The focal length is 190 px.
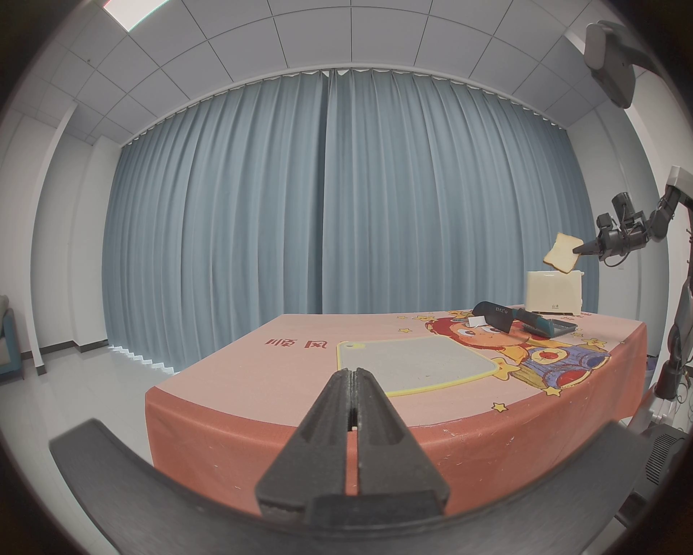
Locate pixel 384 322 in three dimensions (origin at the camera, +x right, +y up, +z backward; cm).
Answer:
(12.0, -14.4, -57.9)

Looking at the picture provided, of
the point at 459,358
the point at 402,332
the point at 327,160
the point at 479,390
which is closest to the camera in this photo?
the point at 479,390

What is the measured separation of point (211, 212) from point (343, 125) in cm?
121.6

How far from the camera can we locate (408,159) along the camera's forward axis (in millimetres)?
1181

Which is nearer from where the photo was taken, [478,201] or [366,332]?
[366,332]

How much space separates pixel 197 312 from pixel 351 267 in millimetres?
1257

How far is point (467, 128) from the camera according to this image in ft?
3.87

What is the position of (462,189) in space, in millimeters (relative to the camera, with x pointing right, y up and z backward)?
(851, 644, -1175)

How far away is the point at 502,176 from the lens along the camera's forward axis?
1.18 m

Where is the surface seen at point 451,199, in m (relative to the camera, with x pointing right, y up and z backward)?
(0.776, 0.572, -1.229)

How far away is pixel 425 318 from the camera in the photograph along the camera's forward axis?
60.2cm

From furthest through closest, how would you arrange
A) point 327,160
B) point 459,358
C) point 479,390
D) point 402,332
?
point 327,160 > point 402,332 > point 459,358 > point 479,390

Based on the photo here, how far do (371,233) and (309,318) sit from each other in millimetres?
784

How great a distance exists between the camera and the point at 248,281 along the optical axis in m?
1.23

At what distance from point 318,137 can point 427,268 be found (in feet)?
4.02

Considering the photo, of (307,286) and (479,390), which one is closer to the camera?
(479,390)

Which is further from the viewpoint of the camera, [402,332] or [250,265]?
[250,265]

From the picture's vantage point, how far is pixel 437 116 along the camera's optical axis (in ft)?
3.99

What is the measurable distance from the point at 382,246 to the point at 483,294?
856mm

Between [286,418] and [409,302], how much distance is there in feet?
3.74

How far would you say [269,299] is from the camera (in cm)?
122.2

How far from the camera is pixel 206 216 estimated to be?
1.23 m

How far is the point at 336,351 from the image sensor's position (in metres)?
0.36
